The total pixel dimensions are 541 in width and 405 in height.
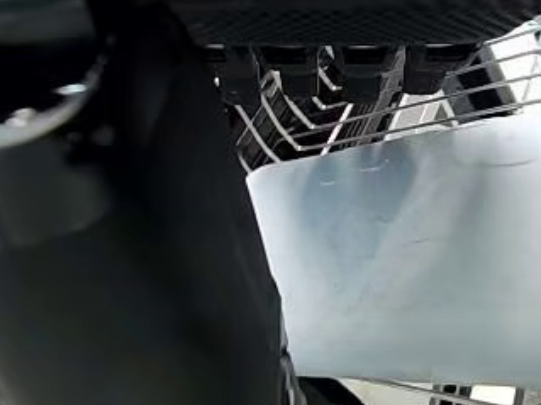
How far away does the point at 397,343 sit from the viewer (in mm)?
127

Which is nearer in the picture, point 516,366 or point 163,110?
point 163,110

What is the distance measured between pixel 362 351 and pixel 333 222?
0.04 meters

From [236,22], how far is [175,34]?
1.5 cm

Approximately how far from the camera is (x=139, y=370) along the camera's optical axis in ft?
0.20

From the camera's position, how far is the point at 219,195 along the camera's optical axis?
0.07m

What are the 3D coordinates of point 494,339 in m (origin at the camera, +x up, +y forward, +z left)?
(-0.031, 0.113, -0.050)

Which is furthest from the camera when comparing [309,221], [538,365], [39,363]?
[309,221]

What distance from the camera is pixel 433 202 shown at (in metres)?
0.12

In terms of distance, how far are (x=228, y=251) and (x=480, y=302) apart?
70 mm

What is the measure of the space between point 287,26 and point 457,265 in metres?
0.07

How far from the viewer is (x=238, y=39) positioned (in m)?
0.08

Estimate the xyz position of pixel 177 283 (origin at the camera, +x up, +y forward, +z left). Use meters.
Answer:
(-0.009, 0.062, 0.011)

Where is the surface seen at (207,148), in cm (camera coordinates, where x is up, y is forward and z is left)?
(0.7, 6.6, 0.8)

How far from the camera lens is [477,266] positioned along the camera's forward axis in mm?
112

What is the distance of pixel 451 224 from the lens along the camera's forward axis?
117mm

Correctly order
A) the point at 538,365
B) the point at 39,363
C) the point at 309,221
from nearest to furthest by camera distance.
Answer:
the point at 39,363 → the point at 538,365 → the point at 309,221

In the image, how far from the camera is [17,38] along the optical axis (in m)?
0.05

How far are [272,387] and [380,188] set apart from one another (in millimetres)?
68

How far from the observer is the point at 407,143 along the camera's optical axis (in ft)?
0.43

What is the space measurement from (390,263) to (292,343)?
0.125 ft

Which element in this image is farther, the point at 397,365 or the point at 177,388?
the point at 397,365
